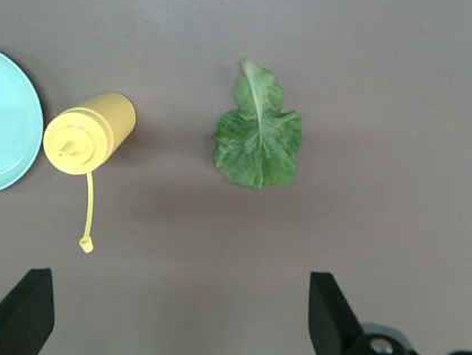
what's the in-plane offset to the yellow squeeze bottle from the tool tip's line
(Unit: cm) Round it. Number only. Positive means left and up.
[11, 2]
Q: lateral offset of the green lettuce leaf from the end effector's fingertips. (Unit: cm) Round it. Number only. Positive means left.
-7
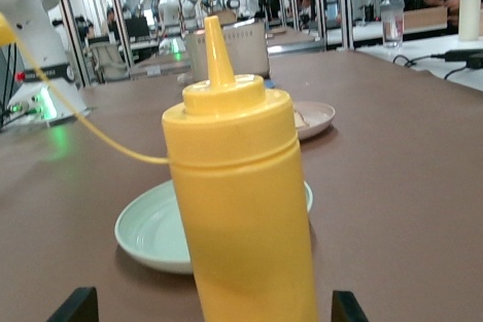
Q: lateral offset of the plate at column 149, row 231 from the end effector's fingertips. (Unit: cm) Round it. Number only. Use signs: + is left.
8
